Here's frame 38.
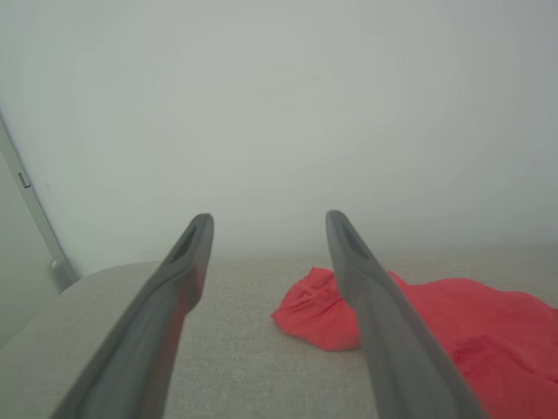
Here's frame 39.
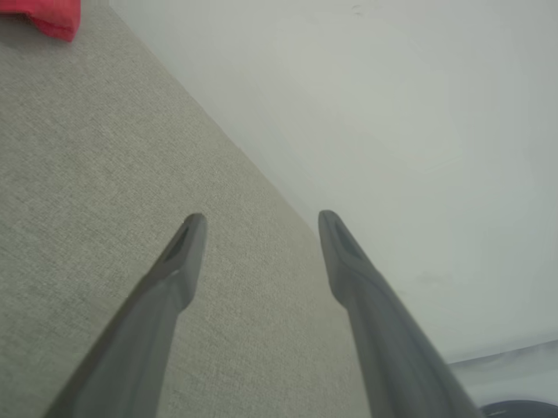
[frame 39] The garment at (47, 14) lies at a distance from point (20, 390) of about 23.6 cm.
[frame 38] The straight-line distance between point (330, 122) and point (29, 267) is 76.0 cm.
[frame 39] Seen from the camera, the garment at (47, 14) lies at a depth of 18.6 cm.
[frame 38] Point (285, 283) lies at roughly 38.4 cm from the camera.
